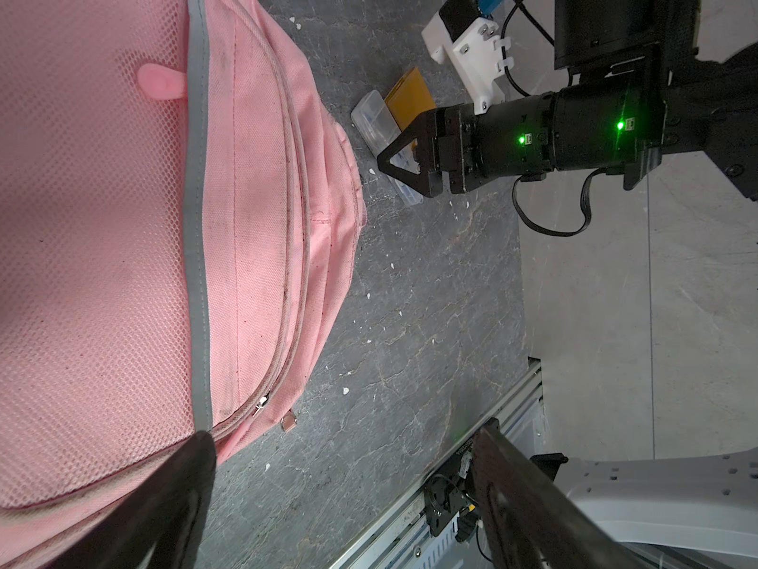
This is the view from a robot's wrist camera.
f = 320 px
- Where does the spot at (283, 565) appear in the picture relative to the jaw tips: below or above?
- below
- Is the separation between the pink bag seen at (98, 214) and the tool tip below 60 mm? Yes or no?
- no
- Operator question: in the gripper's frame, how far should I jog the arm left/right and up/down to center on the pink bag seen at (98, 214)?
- left 102 mm and up 47 mm
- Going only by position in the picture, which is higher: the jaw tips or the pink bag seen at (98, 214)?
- the pink bag seen at (98, 214)
